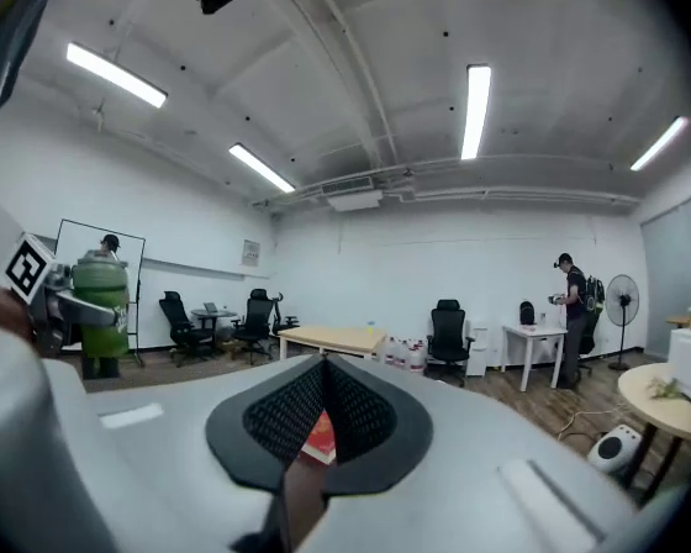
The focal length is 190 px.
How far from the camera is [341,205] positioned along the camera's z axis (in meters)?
3.425

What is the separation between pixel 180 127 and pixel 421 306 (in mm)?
4794

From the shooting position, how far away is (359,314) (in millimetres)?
3499

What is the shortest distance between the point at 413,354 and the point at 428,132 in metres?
3.349

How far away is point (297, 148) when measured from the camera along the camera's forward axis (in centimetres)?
258.8

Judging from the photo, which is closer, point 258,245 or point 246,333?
point 246,333

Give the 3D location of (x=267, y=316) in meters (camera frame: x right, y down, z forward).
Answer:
(-1.378, 0.726, 3.088)

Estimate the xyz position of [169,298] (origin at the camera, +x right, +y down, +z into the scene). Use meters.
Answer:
(-2.788, 0.392, 2.229)

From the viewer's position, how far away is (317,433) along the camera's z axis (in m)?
0.452

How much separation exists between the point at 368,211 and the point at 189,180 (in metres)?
3.466

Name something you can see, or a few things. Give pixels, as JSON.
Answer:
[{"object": "cup", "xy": [103, 337]}]

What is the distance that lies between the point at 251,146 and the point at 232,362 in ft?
11.632

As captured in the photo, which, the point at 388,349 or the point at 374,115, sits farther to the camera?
the point at 388,349

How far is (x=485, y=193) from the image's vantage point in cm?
238.9

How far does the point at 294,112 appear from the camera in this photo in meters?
1.918

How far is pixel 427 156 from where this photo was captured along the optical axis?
2854 millimetres

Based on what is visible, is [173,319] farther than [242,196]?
No

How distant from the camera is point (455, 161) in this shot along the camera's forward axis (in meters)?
2.518
